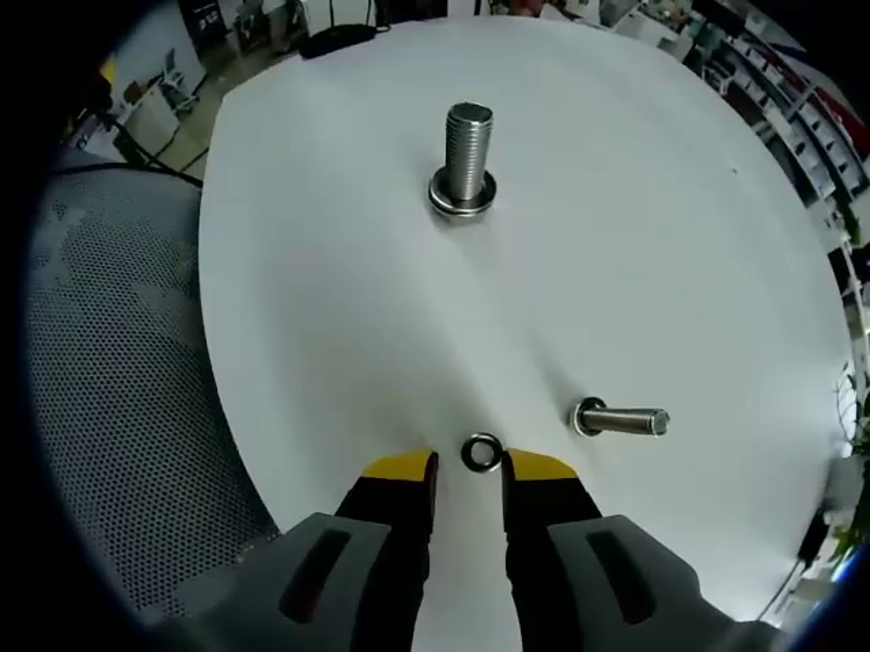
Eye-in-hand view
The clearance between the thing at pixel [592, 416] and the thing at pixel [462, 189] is 10.5 cm.
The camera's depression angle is 75°.
